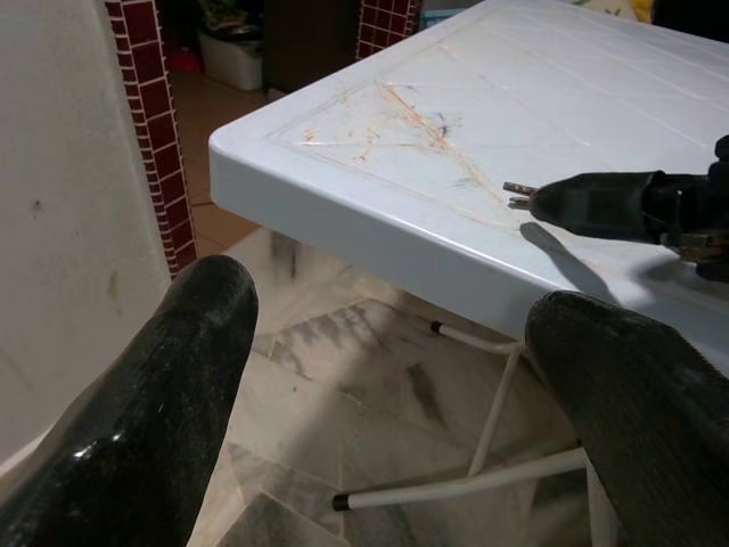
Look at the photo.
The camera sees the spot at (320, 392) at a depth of 94.8 centimetres.
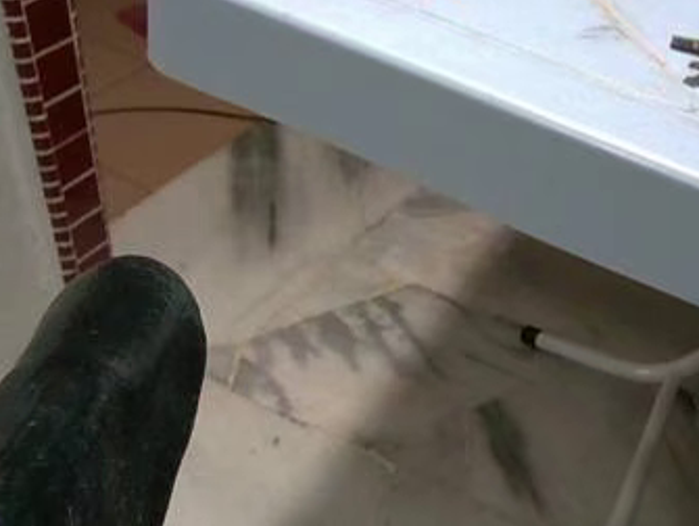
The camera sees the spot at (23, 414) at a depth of 6.7 centimetres.
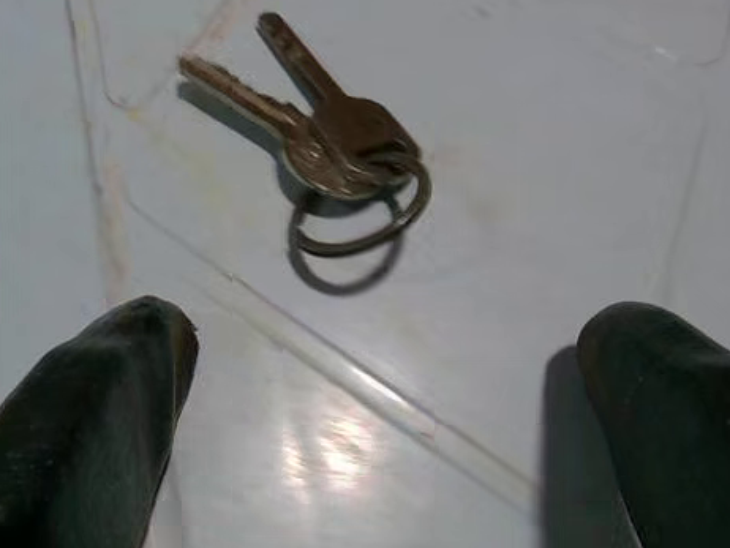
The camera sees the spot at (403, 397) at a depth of 10.5 centimetres.
